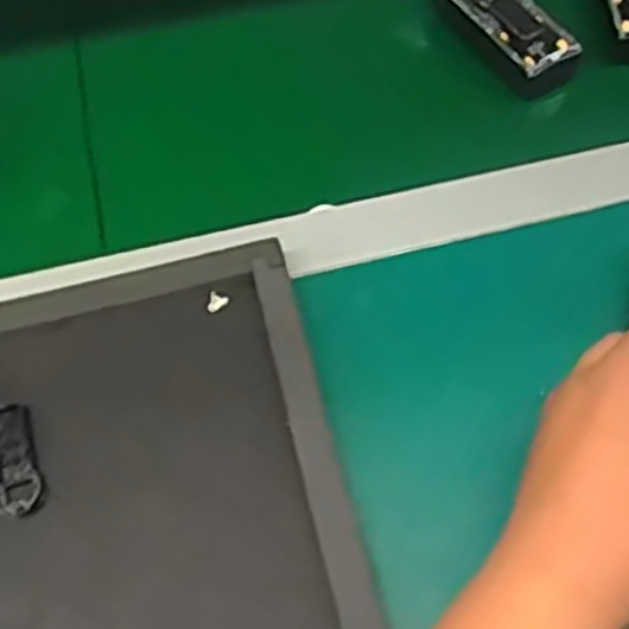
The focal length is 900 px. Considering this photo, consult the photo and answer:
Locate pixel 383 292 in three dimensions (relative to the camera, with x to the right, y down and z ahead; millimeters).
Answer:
(38, -12, 497)

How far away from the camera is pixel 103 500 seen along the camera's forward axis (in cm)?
44.1

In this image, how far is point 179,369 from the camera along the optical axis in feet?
1.541

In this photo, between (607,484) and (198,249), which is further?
(198,249)

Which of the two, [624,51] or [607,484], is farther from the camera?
[624,51]

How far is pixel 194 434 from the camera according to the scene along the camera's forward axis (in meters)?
0.454

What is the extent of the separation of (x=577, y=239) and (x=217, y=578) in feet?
0.881

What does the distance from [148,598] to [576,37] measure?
1.373ft

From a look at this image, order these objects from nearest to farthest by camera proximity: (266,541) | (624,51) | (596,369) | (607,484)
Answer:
(607,484)
(596,369)
(266,541)
(624,51)

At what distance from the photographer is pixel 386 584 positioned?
1.364 feet

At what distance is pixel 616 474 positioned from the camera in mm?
343

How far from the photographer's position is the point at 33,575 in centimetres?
42.5

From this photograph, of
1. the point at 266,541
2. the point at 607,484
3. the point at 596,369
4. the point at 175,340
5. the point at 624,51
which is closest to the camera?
the point at 607,484

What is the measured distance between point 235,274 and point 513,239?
160 millimetres

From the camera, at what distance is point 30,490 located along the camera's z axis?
443 mm

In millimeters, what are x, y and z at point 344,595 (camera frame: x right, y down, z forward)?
(14, 123, 410)

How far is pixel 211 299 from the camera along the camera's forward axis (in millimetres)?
489

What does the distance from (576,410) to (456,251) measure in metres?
0.165

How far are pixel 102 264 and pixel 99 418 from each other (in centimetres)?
8.9

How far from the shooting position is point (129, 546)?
1.403 ft

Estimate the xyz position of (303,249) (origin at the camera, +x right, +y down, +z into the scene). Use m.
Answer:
(-0.006, -0.036, 0.501)

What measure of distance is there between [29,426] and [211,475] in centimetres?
9.4
